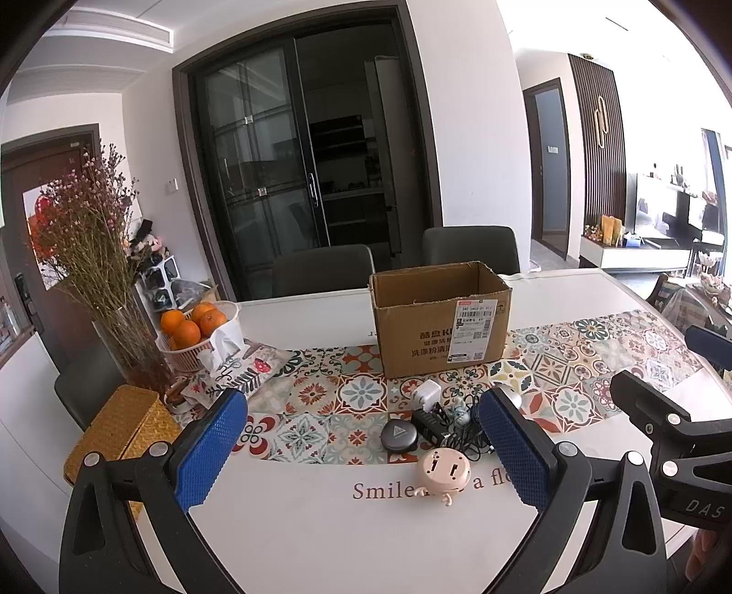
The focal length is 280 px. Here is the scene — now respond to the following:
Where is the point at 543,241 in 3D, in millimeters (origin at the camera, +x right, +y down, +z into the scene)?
(2469, -942, 3192)

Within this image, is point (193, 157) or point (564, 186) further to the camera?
point (564, 186)

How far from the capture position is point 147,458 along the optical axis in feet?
0.185

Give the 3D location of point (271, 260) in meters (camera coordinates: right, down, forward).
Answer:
(-0.642, -0.354, 1.875)

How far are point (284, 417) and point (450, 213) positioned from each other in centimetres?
145.8

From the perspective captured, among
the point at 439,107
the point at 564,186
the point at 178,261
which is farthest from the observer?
the point at 564,186

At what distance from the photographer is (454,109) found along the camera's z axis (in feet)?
3.967

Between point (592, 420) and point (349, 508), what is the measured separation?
0.401 meters

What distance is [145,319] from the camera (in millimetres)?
1698

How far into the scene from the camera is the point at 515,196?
143.2cm

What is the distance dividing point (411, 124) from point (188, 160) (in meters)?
1.451

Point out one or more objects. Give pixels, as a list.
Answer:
- yellow woven box (119, 430)

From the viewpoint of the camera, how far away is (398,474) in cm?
33.8

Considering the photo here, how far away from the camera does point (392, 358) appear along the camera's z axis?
0.483 meters

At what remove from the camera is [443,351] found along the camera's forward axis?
477 millimetres

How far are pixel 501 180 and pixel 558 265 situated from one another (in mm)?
1770

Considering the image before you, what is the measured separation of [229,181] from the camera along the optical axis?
1.583m

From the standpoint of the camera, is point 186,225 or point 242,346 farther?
point 186,225
